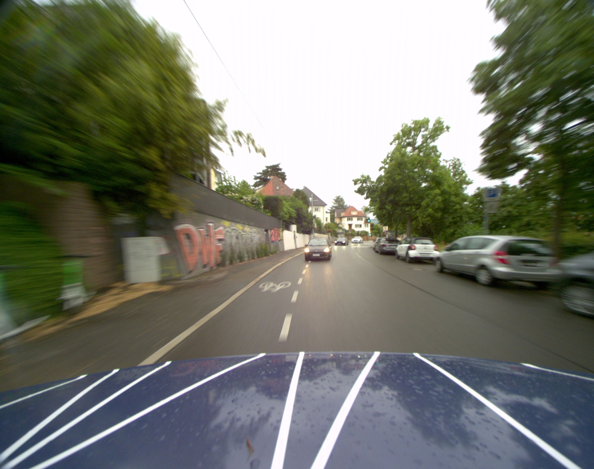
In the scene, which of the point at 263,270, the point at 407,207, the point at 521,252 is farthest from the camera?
the point at 407,207

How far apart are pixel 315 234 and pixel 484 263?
33573mm

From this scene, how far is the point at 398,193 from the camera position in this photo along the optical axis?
20.7 meters

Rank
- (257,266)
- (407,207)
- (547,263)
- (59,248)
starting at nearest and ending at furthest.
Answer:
(59,248), (547,263), (257,266), (407,207)

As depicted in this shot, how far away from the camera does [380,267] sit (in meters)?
10.7

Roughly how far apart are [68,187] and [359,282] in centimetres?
852

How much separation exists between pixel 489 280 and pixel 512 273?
0.61 m

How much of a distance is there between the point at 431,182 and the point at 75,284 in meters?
21.8

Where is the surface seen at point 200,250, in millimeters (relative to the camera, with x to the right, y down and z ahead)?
(-3820, 653, 8872)

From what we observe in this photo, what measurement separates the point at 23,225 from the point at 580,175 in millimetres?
15371

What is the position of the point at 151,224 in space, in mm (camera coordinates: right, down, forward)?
(-4670, -322, 7296)

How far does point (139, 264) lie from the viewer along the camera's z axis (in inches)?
271

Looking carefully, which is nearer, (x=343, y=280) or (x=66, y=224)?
(x=66, y=224)

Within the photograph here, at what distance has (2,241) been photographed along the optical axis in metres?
4.50

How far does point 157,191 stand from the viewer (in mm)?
7171

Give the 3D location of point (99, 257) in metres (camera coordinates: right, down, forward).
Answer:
(-5.54, 0.67, 6.36)

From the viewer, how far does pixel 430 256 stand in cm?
1203

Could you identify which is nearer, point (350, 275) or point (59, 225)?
point (59, 225)

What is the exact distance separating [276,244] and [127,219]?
43.9 ft

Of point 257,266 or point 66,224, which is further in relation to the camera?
point 257,266

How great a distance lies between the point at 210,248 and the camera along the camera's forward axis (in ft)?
32.1

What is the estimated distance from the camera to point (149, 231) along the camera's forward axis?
7.27 m

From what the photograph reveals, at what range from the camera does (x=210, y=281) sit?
7.96m
